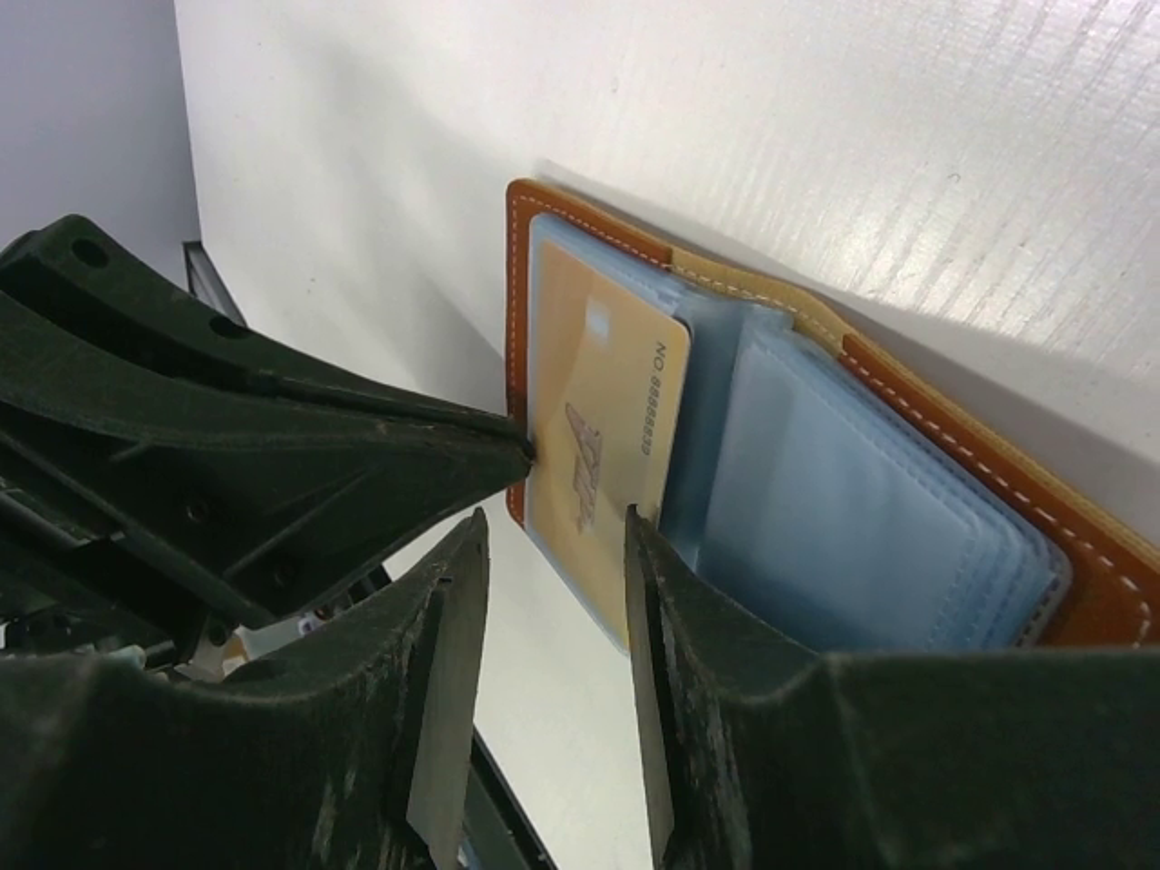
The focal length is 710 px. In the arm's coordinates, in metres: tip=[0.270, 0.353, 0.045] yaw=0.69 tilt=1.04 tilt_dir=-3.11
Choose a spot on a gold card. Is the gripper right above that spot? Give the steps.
Gold card: pixel (608, 417)
Spot straight below the gripper: (616, 513)
Error right in the picture ≈ -0.001 m
Error up in the picture ≈ 0.022 m
Picture right, in the arm's axes = (cos(yaw), sin(yaw)) = (cos(0.69), sin(0.69)) = (0.771, 0.637)
Picture up, in the arm's axes = (-sin(yaw), cos(yaw)) = (-0.637, 0.771)
Move = error right × picture right + error up × picture up = -0.001 × (0.771, 0.637) + 0.022 × (-0.637, 0.771) = (-0.015, 0.016) m
Target = tip + move = (0.270, 0.353) + (-0.015, 0.016) = (0.255, 0.369) m
Length of the move = √((-0.015)² + 0.016²) = 0.022 m
Lined up (within 0.02 m)? 0.022 ≥ 0.02, so no
